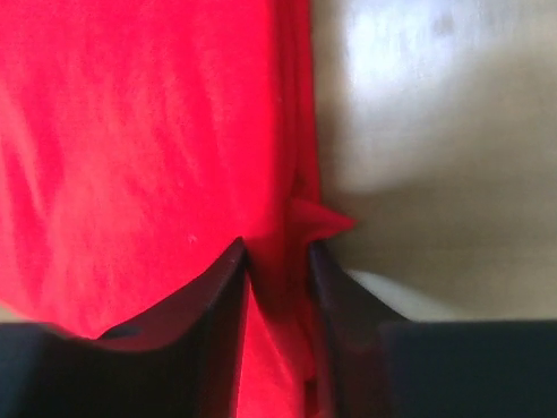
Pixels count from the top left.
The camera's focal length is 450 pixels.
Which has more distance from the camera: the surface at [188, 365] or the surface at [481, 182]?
the surface at [481, 182]
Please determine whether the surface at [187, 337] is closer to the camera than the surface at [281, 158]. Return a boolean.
true
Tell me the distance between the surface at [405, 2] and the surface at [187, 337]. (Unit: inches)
3.5 inches
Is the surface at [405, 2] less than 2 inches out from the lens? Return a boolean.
false
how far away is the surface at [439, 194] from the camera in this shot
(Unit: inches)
4.7 inches
